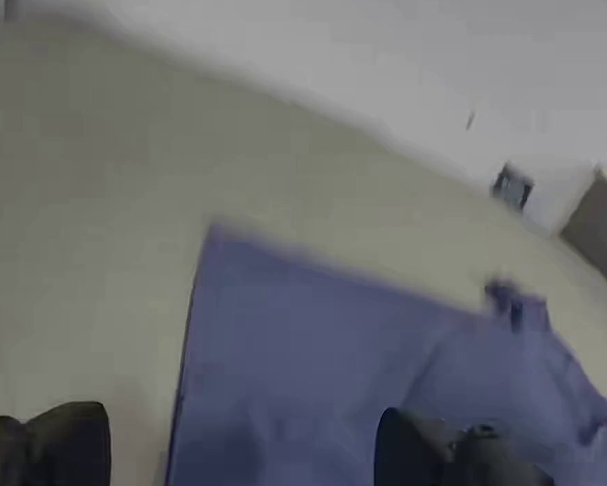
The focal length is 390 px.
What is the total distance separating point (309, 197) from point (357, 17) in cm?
77.8

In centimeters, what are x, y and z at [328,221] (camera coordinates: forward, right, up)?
(55.2, 3.6, 3.0)

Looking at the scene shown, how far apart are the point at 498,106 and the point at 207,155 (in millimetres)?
1104

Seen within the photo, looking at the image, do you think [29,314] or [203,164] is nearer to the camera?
[29,314]

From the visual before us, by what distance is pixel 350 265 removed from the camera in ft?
1.585

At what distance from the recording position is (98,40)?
0.858m

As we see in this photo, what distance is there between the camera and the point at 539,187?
137.2 cm

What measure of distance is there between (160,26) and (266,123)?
0.584 meters

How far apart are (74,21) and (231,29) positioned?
0.509 meters

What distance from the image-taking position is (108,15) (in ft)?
3.264

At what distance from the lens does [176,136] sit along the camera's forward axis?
1.813 feet

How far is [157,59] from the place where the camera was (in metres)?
0.909

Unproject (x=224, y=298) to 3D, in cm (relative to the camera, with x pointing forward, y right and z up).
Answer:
(34.2, -7.0, -5.0)

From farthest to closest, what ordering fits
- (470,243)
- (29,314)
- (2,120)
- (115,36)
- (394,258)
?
(115,36) > (470,243) > (394,258) > (2,120) > (29,314)

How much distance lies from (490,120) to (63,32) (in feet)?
4.439

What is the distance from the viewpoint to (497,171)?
4.385 feet

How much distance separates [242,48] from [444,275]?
35.49 inches

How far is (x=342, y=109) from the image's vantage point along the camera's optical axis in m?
1.206

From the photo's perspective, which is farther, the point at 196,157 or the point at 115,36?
the point at 115,36

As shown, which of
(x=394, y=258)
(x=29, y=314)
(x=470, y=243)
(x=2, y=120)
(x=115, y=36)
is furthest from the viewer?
(x=115, y=36)

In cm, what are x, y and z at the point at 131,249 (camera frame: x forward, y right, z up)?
(33.5, -15.7, -0.6)

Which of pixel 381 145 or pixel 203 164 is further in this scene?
pixel 381 145

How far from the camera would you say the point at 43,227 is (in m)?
0.299
